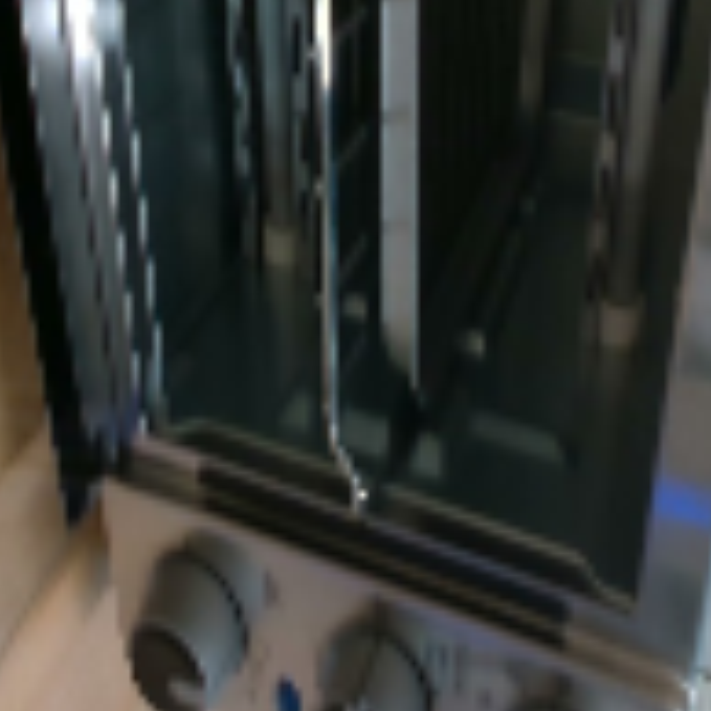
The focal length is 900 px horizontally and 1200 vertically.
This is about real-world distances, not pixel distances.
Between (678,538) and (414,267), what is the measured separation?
93 millimetres

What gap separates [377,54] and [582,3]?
217mm

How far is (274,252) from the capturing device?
35.6 centimetres

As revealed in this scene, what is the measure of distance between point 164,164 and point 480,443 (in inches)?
4.84

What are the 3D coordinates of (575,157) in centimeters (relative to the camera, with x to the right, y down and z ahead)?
(10.1, -6.8, 41.4)

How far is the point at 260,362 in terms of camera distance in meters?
0.318

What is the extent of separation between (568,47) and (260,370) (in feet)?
0.687

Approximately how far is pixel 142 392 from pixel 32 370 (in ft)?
0.109

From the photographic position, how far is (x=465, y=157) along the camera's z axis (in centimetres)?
33.3

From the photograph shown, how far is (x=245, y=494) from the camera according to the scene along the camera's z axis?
28.9cm

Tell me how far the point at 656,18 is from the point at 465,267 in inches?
3.71

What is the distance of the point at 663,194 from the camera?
0.310 metres

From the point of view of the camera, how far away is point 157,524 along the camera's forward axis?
297 mm

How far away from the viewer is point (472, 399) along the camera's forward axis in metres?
0.303

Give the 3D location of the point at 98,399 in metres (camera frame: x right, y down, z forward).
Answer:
(-0.080, 0.010, 0.287)

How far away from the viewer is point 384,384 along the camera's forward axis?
0.285 meters

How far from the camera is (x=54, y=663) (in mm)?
329

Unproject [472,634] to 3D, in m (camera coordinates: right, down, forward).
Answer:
(0.034, 0.061, 0.260)

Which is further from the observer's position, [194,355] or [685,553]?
[194,355]
